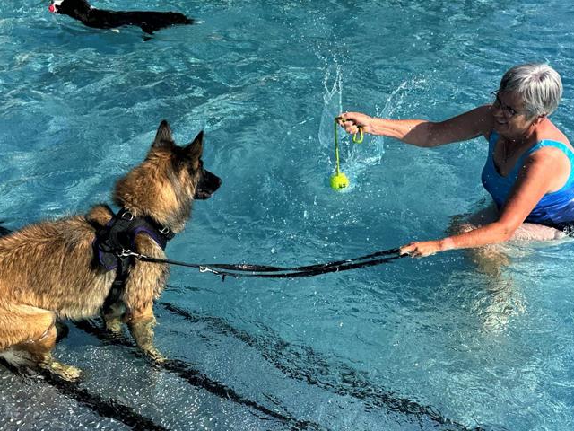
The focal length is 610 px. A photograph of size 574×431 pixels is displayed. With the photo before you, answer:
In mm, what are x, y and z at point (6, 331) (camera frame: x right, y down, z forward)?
(-1497, 621, 3179)

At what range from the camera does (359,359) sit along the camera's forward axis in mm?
4022

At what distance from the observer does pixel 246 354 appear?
3864mm

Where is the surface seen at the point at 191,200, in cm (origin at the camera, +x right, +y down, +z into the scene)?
(-62, -10, 393)

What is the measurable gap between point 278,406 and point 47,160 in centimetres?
404

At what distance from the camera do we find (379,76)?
793 centimetres

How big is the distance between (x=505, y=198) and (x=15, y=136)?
5143mm

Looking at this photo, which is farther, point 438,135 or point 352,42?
point 352,42

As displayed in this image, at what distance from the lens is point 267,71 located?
26.6 ft

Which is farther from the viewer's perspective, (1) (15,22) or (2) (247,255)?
(1) (15,22)

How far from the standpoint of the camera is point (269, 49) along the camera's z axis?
343 inches

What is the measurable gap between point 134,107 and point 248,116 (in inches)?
56.5

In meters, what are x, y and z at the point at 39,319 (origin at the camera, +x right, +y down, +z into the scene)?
(-1.38, 0.58, 3.33)

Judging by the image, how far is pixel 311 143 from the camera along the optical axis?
656 cm

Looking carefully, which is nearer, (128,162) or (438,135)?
(438,135)

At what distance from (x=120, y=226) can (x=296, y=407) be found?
143cm

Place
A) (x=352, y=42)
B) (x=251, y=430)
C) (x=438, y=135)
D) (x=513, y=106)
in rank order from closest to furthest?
(x=251, y=430), (x=513, y=106), (x=438, y=135), (x=352, y=42)

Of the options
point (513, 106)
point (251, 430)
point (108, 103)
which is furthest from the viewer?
point (108, 103)

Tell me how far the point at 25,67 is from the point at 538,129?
22.8 feet

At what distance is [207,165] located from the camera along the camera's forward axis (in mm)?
6201

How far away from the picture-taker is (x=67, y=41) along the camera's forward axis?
9.21 meters

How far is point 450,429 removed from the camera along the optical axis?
3452 millimetres

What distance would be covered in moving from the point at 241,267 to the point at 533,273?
243 centimetres
